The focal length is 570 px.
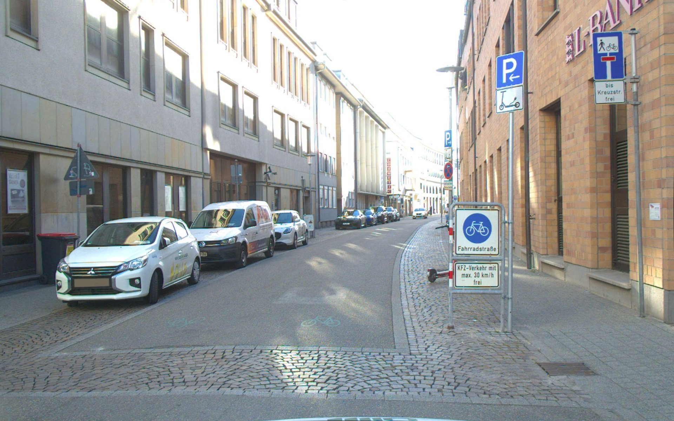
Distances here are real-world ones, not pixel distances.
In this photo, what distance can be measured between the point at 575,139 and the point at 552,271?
10.1ft

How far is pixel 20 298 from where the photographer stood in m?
10.6

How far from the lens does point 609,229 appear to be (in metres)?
9.87

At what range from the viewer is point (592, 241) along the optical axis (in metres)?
9.96

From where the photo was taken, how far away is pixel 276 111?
3345 centimetres

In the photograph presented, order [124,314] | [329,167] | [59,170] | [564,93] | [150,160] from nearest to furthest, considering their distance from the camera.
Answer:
[124,314] → [564,93] → [59,170] → [150,160] → [329,167]

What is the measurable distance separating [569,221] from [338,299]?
16.2 feet

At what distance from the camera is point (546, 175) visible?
12.9 meters

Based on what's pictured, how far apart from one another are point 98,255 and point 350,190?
4633 cm

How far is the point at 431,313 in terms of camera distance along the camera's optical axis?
8660mm

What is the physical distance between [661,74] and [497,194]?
14.9 m

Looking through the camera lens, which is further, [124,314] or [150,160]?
[150,160]

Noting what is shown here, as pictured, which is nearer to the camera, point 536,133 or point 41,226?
point 41,226

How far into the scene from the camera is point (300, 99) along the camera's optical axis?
125ft

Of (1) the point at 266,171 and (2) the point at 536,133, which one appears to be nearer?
(2) the point at 536,133

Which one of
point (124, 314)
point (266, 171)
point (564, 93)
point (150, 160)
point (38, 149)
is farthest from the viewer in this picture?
point (266, 171)

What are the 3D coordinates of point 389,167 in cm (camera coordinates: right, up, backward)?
(657, 526, -7916)

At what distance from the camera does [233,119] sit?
2655 centimetres

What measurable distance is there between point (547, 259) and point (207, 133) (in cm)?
1498

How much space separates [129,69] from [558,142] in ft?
39.3

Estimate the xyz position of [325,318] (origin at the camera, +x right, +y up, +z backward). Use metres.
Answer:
(-0.24, -1.50, -8.01)

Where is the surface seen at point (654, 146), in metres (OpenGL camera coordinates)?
(4.21, 0.77, -7.64)

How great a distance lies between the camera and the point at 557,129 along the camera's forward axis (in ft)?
42.1
